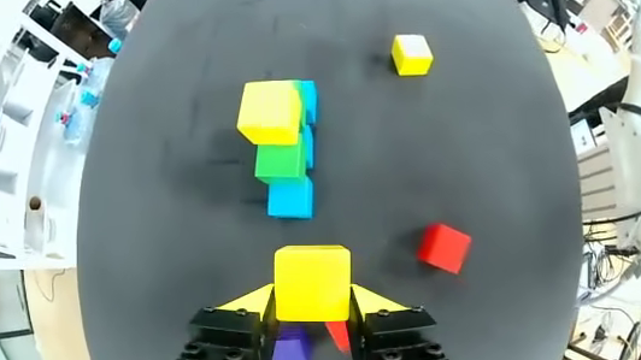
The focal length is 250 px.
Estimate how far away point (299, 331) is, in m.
0.190
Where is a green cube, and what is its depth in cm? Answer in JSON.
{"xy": [280, 163], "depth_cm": 16.2}
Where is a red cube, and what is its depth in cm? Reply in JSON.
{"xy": [442, 249], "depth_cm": 16.9}
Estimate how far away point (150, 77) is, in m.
0.272
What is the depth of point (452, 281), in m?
0.190
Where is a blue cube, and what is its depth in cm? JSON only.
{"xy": [290, 198], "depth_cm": 18.7}
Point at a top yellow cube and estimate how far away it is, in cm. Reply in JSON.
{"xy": [411, 53], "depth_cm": 19.6}
